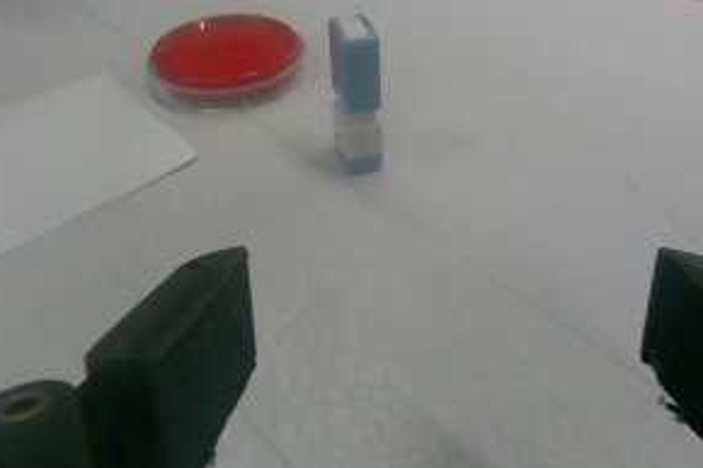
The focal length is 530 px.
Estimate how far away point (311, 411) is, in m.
0.155
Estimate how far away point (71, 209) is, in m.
0.212
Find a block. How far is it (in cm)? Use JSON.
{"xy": [357, 93], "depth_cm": 19.9}
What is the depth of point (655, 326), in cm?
9.0
